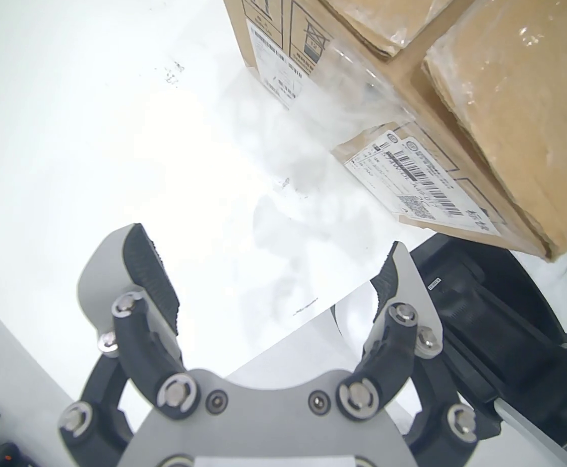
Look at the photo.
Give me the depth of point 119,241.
3.4 inches, roughly.
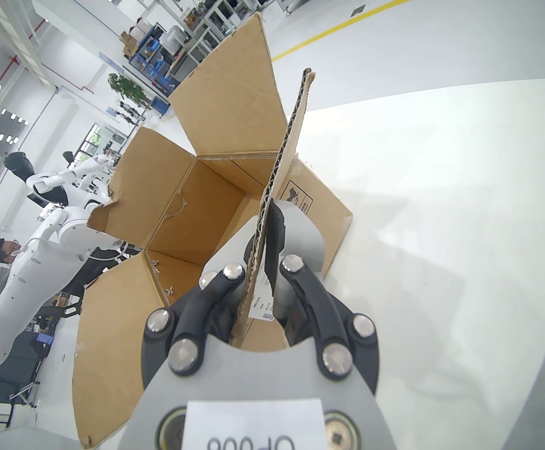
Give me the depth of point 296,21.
99.6 inches, roughly.
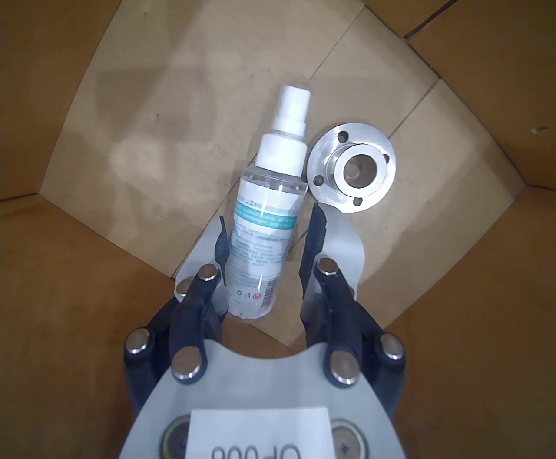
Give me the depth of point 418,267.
6.1 inches, roughly.
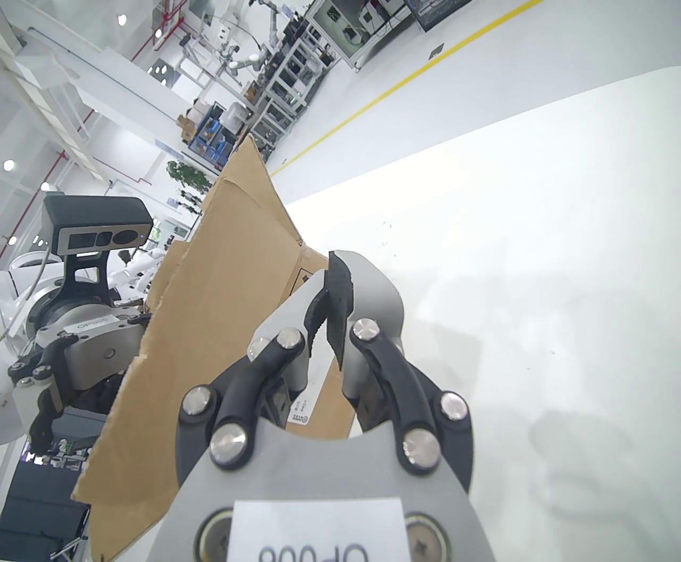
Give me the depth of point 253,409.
2.5 inches, roughly.
